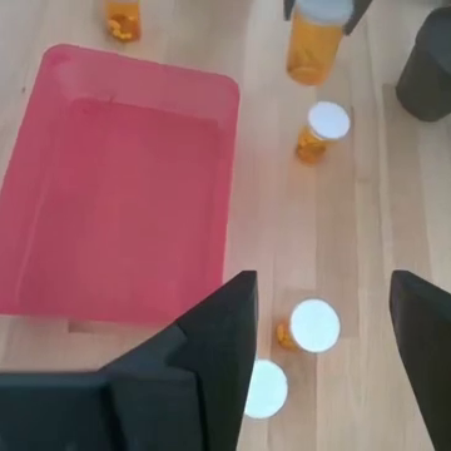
How far are the tips of the gripper jaws from the amber pill bottle located at (311, 50)? Tell me briefly.
Approximately 263 mm.
